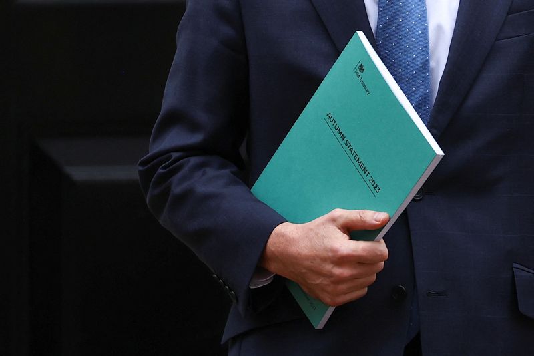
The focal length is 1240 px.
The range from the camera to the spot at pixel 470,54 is 6.0 ft.
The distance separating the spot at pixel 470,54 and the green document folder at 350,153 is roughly 0.9 ft.
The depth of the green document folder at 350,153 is 5.7 ft.
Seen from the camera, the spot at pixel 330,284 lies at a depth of 5.7 ft.
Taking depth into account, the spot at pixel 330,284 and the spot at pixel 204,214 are 0.8 ft apart.
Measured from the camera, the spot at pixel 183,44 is 6.5 ft away.
